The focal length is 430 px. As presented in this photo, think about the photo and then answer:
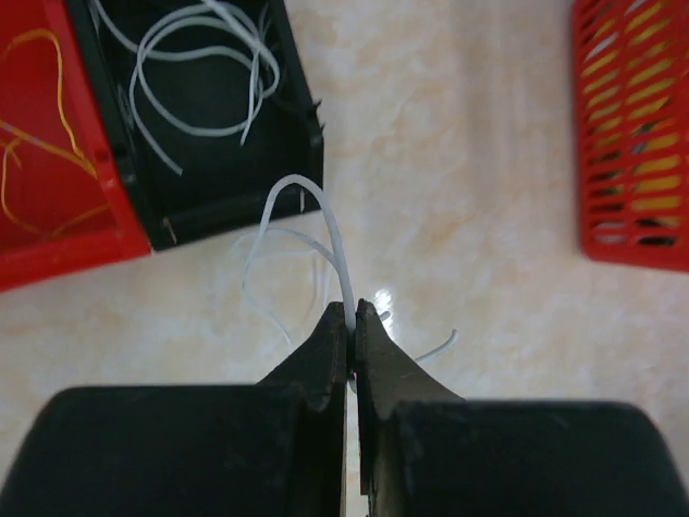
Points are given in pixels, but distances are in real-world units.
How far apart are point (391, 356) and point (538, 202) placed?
0.362 metres

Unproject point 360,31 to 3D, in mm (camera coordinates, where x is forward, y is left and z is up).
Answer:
(357, -14, 192)

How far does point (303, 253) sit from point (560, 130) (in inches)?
11.08

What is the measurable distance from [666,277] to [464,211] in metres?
0.254

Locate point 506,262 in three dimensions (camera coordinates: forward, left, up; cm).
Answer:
(39.2, -15.1, -0.4)

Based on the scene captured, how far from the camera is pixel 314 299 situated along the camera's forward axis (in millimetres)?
343

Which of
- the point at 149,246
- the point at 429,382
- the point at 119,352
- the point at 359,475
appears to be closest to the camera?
the point at 359,475

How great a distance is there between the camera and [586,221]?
0.399 metres

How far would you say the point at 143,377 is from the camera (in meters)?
0.308

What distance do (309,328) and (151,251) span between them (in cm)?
13.1

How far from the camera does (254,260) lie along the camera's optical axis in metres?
0.331

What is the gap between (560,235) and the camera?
1.339 ft

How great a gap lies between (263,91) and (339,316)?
252 mm

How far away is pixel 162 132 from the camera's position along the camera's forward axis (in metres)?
0.311

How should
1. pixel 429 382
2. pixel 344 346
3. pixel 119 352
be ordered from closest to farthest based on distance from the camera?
pixel 429 382
pixel 344 346
pixel 119 352

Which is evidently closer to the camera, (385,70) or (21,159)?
(21,159)

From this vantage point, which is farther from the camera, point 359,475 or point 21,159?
point 21,159

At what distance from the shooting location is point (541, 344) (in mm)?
401

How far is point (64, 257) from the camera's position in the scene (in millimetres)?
259

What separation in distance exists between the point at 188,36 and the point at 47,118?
4.51 inches

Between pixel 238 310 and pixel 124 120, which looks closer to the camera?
pixel 124 120

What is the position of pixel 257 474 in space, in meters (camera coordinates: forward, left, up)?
(0.030, 0.006, -0.015)

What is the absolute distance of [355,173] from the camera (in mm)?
353
